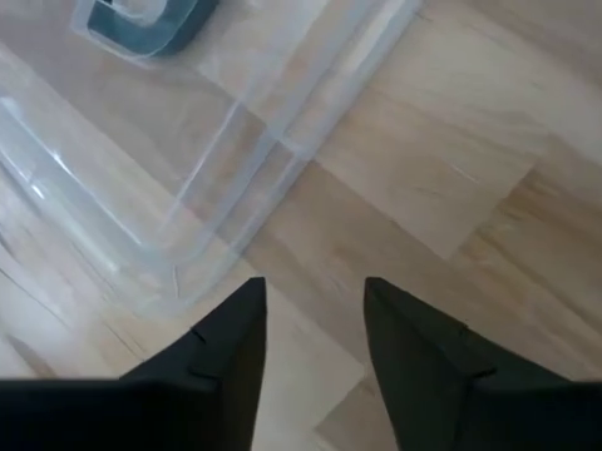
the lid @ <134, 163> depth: 16.2 centimeters
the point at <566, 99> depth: 10.7 centimeters
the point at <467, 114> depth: 11.6 centimeters
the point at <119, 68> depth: 15.7 centimeters
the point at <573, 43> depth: 10.5 centimeters
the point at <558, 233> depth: 11.3 centimeters
